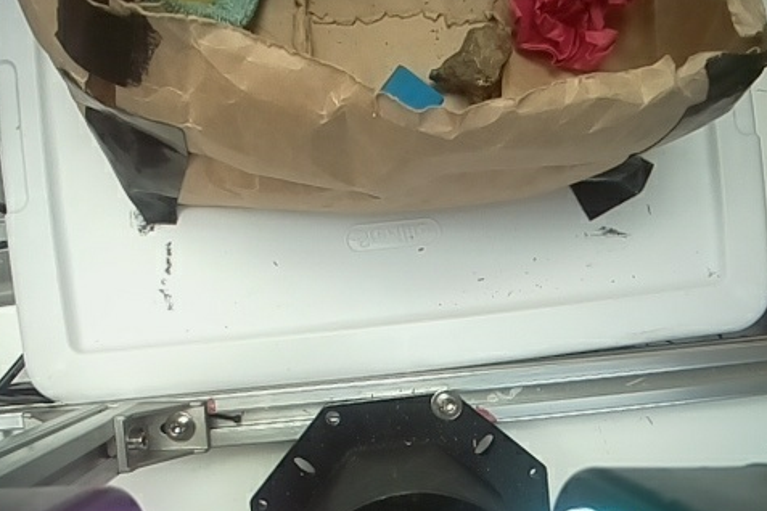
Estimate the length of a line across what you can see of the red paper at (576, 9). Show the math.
Physical span ≈ 5.9 cm
Opposite edges: (510, 9), (624, 9)
Span in pixels = 624 − 510 = 114 px
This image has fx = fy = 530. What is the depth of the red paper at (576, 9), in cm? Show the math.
Depth = focal length × physical span ÷ span in pixels = 530 × 5.9 ÷ 114 = 27.4 cm
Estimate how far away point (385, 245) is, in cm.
29.1
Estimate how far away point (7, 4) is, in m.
0.294
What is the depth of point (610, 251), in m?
0.290
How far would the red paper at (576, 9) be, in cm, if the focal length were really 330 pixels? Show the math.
Depth = focal length × physical span ÷ span in pixels = 330 × 5.9 ÷ 114 = 17.1 cm
